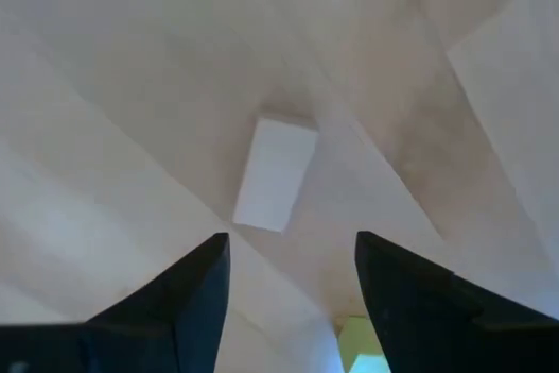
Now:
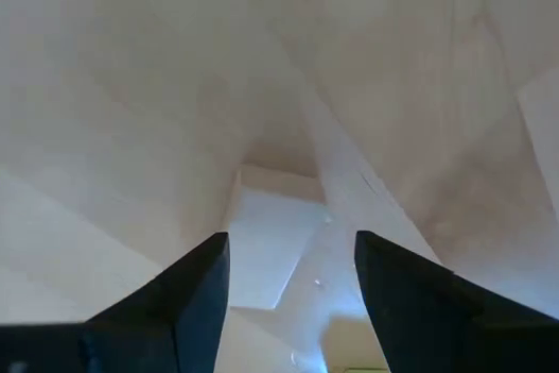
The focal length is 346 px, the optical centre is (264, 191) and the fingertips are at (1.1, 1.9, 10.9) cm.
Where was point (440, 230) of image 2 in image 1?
[409, 168]
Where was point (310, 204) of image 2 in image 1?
[309, 141]
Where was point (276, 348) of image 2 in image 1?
[283, 288]
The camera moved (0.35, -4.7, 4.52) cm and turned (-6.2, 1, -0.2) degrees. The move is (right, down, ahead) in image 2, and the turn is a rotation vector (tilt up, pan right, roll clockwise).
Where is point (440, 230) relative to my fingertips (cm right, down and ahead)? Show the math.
Same point in image 1: (409, 168)
Lens distortion: small
Without the rotation = (409, 168) rotated by (6.2, -1, 0.2) degrees = (404, 131)
Disparity in y = 131 - 230 = -99 px
Pixels from centre = 131 - 191 = -60 px
Depth = (focal length * move down - pixels from centre * move ahead) / disparity = (346 * (-4.7) - (-60) * 4.52) / (-99) = (-1626.2 - (-271.2)) / (-99) = -1355 / (-99) = 13.7 cm
Right of the camera = (x - centre x) * depth / focal length = (440 - 264) * 13.7 / 346 = 7.0 cm
Down from the camera = (y - centre y) * depth / focal length = (230 - 191) * 13.7 / 346 = 1.5 cm
Offset = (right, down, depth) - fingertips = (7.0, 1.5, 13.7) - (1.1, 1.9, 10.9) = (5.9, -0.4, 2.8) cm
Between the fingers? no
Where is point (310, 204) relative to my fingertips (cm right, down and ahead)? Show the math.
Same point in image 1: (309, 141)
Lens distortion: small
Without the rotation = (309, 141) rotated by (6.2, -1, 0.2) degrees = (304, 102)
Disparity in y = 102 - 204 = -102 px
Pixels from centre = 102 - 191 = -89 px
Depth = (focal length * move down - pixels from centre * move ahead) / disparity = (346 * (-4.7) - (-89) * 4.52) / (-102) = (-1626.2 - (-402.28)) / (-102) = -1223.92 / (-102) = 12.0 cm
Right of the camera = (x - centre x) * depth / focal length = (310 - 264) * 12.0 / 346 = 1.6 cm
Down from the camera = (y - centre y) * depth / focal length = (204 - 191) * 12.0 / 346 = 0.5 cm
Offset = (right, down, depth) - fingertips = (1.6, 0.5, 12.0) - (1.1, 1.9, 10.9) = (0.5, -1.4, 1.1) cm
Between the fingers? no
